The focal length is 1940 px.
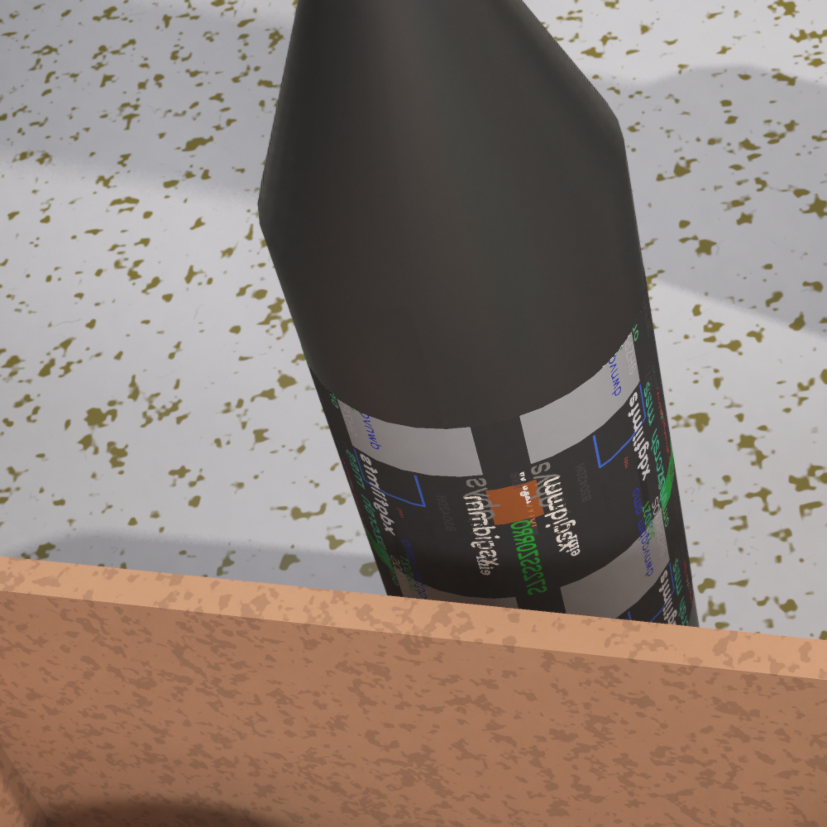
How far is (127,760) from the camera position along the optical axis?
1.570 feet

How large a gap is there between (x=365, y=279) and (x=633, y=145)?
0.32 m

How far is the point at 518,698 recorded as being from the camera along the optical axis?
409 millimetres

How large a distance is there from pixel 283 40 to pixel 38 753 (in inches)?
14.07

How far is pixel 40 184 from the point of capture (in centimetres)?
72.7

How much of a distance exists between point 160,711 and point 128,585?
4.4 centimetres

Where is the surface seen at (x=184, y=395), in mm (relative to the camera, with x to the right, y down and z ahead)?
(-75, -6, 636)

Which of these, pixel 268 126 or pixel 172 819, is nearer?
pixel 172 819

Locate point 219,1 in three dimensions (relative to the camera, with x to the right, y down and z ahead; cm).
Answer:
(-7.8, -16.6, 78.5)

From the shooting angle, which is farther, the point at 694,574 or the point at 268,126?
the point at 268,126

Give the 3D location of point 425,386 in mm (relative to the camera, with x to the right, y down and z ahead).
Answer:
(2, -5, 389)

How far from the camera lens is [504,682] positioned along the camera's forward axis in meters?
0.41

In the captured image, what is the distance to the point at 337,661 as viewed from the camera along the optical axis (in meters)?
0.42

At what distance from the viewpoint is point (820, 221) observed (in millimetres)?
631

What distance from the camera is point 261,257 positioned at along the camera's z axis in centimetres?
67.4

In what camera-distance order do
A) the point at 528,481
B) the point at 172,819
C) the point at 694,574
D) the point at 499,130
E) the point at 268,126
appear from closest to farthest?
1. the point at 499,130
2. the point at 528,481
3. the point at 172,819
4. the point at 694,574
5. the point at 268,126

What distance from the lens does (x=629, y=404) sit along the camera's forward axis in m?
0.41

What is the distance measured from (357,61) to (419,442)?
0.09 meters

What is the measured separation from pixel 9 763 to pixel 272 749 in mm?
82

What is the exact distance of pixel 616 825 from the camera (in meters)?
0.44

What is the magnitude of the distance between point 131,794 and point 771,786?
0.556 feet

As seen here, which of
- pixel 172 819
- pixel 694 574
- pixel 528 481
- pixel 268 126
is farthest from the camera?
pixel 268 126
